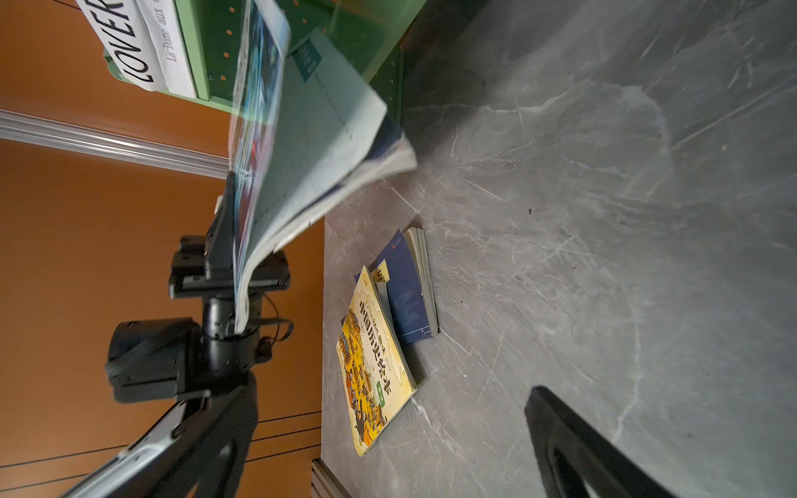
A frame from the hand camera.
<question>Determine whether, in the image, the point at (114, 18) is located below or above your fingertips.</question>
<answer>above</answer>
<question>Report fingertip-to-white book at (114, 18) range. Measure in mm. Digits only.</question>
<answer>344</answer>
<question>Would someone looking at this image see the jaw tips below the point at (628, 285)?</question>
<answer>yes</answer>
